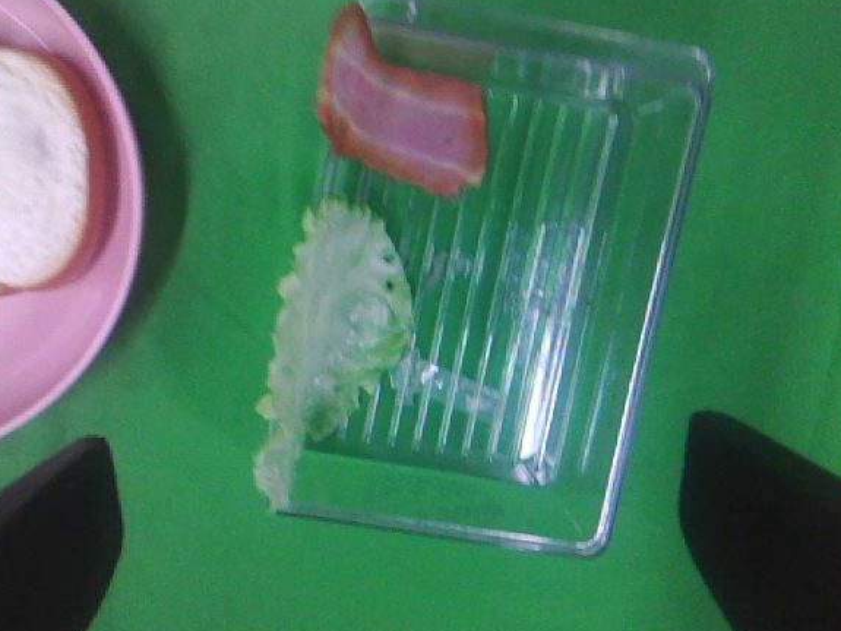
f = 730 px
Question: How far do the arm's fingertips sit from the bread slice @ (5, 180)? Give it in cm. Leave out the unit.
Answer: 22.0

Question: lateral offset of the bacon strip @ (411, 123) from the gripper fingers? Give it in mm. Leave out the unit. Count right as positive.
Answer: +14

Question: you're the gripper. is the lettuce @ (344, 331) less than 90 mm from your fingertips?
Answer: No

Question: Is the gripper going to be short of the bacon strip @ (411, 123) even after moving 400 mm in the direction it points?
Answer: No

